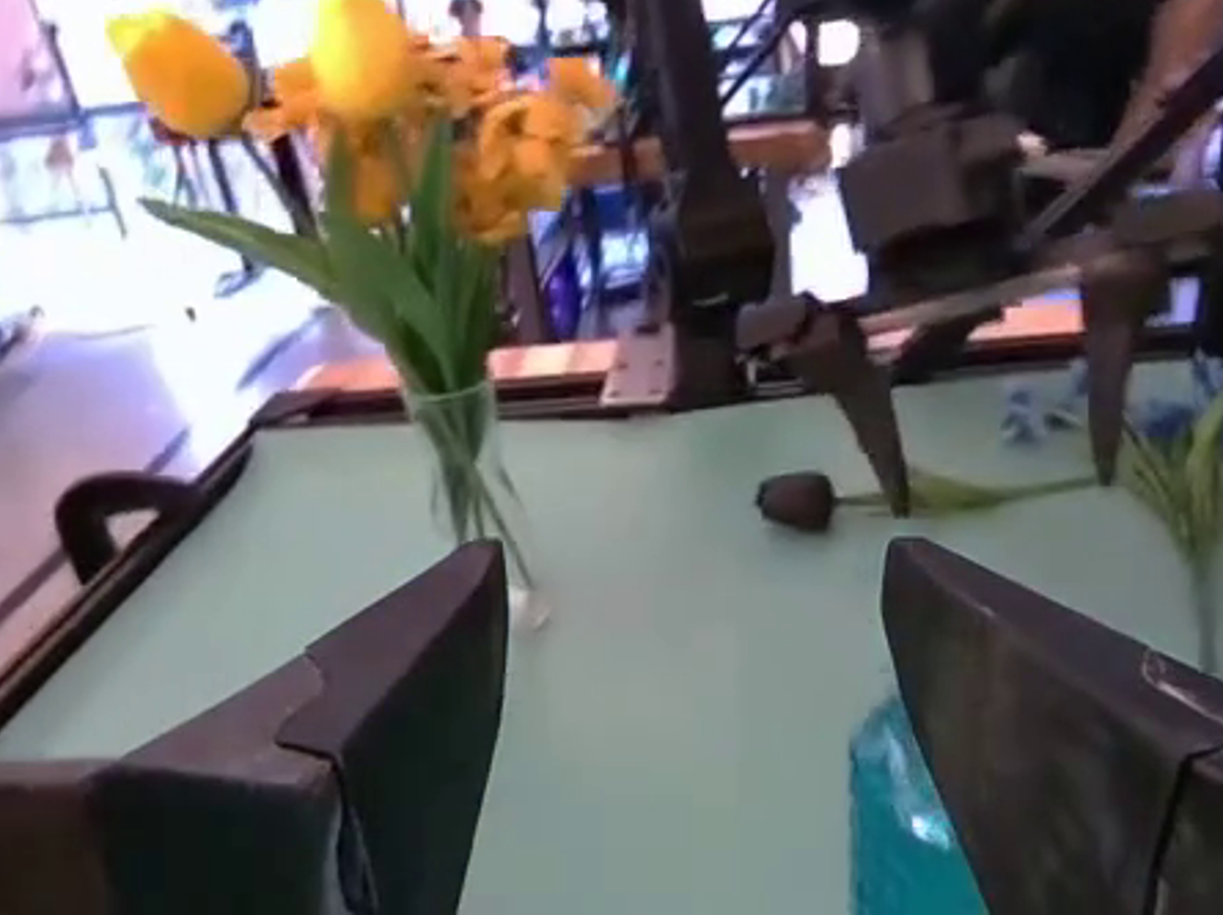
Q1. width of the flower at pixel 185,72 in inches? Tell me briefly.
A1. I'd put it at 1.3 inches.

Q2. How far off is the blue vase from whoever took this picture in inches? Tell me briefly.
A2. Depth: 8.4 inches.

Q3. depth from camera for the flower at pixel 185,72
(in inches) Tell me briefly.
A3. Its depth is about 11.6 inches.

